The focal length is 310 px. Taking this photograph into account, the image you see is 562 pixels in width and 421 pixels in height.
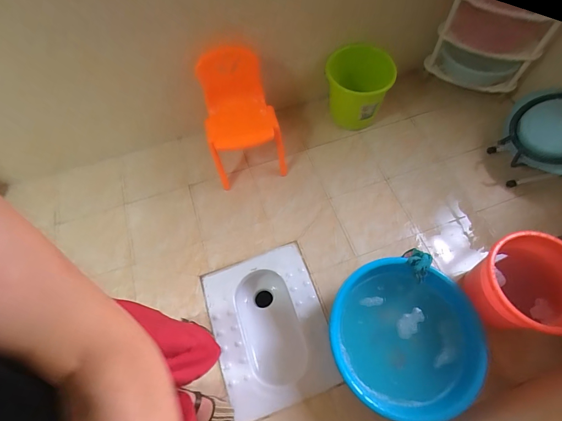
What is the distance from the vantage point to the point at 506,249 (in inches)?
41.04

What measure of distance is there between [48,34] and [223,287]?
1.118m

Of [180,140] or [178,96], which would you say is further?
[180,140]

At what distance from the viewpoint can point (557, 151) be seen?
125.6cm

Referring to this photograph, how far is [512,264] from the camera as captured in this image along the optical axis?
1045 millimetres

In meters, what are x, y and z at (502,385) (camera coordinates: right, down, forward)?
(0.824, 0.647, 1.136)

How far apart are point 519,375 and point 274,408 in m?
0.897

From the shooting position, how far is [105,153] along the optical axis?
5.155ft

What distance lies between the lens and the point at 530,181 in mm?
1372

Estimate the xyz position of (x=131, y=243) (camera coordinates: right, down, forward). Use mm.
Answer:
(-632, 138, 1372)

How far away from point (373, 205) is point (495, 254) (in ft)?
1.710

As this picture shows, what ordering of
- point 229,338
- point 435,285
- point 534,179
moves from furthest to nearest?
point 534,179, point 229,338, point 435,285

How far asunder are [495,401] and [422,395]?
0.893 feet

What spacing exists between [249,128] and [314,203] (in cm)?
43.4

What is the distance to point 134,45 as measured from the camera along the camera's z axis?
122.2cm

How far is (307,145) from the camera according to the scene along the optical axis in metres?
1.553

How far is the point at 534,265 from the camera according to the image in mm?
1001

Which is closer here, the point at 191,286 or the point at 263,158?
the point at 191,286

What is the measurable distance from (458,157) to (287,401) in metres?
1.335

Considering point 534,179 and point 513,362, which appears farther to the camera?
point 534,179

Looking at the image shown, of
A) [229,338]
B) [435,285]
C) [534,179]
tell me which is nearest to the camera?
[435,285]

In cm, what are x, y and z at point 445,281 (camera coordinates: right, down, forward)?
(58.6, 25.0, 108.4)

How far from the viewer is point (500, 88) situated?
1.577 meters
